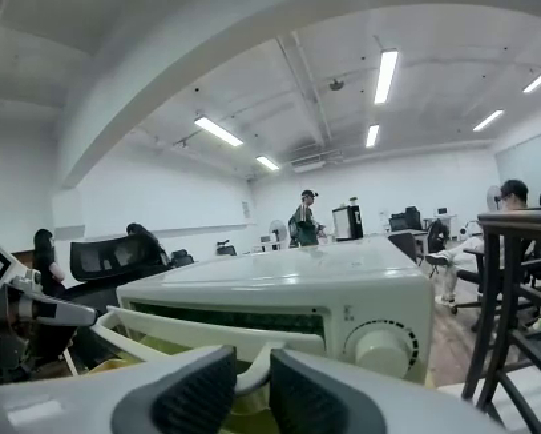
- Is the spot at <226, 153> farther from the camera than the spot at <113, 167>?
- Yes
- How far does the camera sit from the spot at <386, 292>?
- About 0.12m from the camera.
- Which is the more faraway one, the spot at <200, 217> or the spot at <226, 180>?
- The farther one is the spot at <226, 180>.
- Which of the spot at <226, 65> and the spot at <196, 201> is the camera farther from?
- That's the spot at <196, 201>.
